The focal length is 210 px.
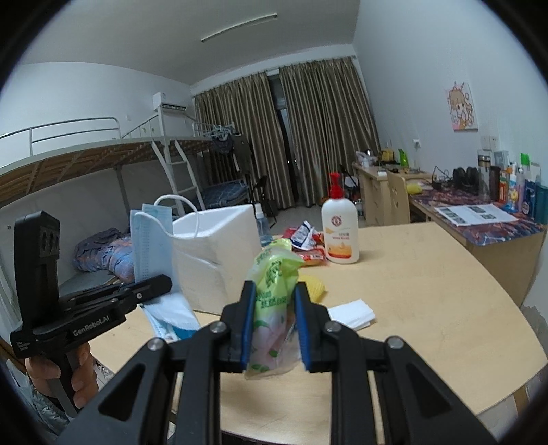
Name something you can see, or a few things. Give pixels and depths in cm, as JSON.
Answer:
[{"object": "lotion bottle", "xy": [339, 229], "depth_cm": 42.6}, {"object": "green packet", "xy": [272, 284], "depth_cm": 10.4}]

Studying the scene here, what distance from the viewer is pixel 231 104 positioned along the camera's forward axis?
347.7cm

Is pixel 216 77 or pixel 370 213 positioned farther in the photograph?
pixel 216 77

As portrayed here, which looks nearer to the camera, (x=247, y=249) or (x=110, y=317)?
(x=110, y=317)

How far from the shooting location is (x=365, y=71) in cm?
247.4

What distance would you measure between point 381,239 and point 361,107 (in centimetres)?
350.4

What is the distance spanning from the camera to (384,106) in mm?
2267

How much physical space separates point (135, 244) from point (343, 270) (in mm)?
393

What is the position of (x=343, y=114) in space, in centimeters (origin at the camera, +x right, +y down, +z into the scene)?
(120.0, -207.3, 311.0)

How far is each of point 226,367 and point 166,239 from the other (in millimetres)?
150

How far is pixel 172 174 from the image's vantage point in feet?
5.999

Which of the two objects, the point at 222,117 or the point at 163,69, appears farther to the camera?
the point at 222,117

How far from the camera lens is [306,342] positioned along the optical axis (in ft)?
0.242

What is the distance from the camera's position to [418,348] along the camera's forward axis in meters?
0.202

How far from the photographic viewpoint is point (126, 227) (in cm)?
227.9

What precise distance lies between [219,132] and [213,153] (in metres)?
1.115

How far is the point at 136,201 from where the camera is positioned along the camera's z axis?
246.1cm

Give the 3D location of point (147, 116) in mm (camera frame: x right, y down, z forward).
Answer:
(-2048, -1891, 2549)
